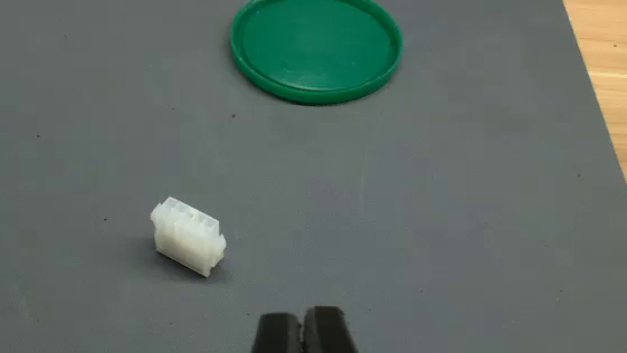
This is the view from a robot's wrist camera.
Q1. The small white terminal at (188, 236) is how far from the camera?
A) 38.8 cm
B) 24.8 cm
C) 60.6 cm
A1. B

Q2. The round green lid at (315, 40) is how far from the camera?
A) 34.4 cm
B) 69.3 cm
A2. A

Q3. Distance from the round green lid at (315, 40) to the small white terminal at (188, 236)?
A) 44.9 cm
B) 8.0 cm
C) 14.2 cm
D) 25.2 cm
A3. C

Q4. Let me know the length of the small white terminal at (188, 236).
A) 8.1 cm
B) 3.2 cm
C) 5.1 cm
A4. B

